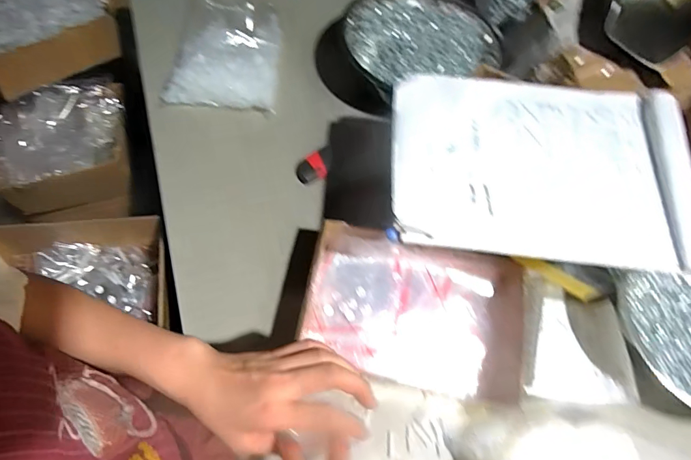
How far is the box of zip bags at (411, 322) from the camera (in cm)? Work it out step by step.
Edges: (306, 290), (525, 338)
Real size ≈ 27.4 cm
Apparent size = √((525 - 306)² + (338 - 290)²) = 224 px
Focal length ≈ 410 px
Distance from the camera = focal length × real size / apparent size = 410 × 27.4 / 224 = 50.2 cm
